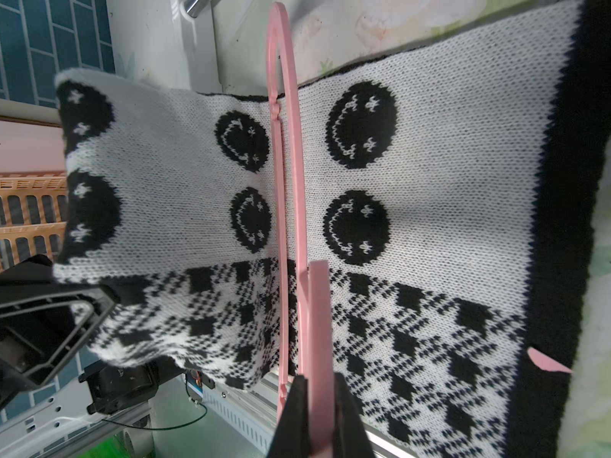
**camera to the surface at (330, 416) distance pls
In centimeters, please. Number only.**
7.0

**camera to the surface at (506, 344) distance pls
In centimeters, please. Number only.**
15.9

**camera to the surface at (89, 106) distance pls
In centimeters, please. Number only.**
16.7

**camera to the surface at (566, 350) distance pls
In centimeters, please. Number only.**
14.3

**camera to the surface at (528, 383) distance pls
In centimeters, please. Number only.**
15.2

**camera to the surface at (173, 327) distance pls
In centimeters, please. Number only.**
17.3

**The surface at (506, 344) is how far from the surface at (330, 416)? In centimeters, please. Number only.**
15.1

